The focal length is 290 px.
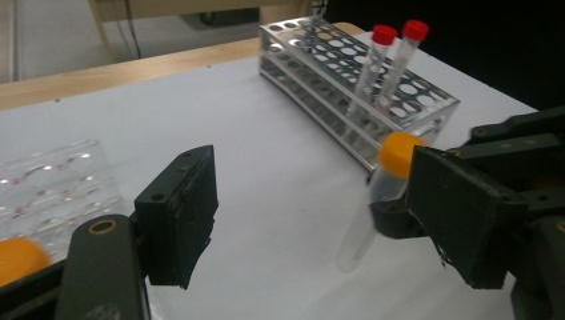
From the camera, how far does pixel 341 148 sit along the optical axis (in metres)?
0.339

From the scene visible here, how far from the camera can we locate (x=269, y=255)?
0.783 feet

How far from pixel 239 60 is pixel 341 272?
1.177 feet

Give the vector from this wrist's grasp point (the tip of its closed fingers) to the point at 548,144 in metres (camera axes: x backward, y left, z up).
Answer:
(-0.025, -0.118, 0.014)

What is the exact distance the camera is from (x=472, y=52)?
95.6cm

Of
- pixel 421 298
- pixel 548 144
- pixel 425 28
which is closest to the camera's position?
pixel 548 144

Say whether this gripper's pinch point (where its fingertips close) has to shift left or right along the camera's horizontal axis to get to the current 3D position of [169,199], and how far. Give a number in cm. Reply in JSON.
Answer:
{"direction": "left", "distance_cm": 3.7}

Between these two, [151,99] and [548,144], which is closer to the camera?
[548,144]

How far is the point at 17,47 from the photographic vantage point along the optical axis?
171.7 centimetres

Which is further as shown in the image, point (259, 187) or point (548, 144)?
point (259, 187)

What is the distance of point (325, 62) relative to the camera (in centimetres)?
33.3

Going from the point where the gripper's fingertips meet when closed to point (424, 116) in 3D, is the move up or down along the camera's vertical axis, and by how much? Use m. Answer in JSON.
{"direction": "up", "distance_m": 0.048}

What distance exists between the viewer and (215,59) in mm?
492

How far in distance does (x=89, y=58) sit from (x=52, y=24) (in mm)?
595

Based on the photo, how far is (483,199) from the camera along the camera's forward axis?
0.069 meters

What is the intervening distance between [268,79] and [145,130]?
0.623ft

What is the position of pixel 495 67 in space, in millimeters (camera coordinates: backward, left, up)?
(-903, -676, 291)

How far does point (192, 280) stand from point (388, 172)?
169 mm

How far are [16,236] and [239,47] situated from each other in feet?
1.494

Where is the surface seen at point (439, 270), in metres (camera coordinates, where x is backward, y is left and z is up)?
(-0.244, -0.135, -0.094)

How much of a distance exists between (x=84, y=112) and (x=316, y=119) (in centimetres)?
27.7

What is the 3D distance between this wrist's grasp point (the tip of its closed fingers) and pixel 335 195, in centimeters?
18.5

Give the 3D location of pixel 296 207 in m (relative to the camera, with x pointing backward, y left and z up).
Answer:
(-0.276, -0.015, -0.046)

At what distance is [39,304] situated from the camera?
0.176 feet

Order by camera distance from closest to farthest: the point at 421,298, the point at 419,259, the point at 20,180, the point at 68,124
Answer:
the point at 20,180, the point at 421,298, the point at 419,259, the point at 68,124

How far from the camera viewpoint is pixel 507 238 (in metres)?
0.067

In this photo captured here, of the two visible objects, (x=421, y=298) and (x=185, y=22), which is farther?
(x=185, y=22)
